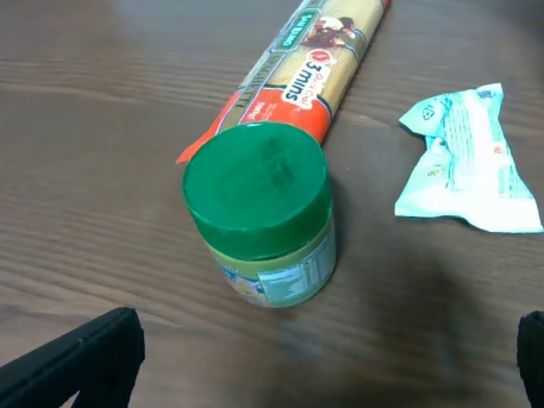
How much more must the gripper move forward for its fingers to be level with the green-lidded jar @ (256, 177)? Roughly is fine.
roughly 0.09 m
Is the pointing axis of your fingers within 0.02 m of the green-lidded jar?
no
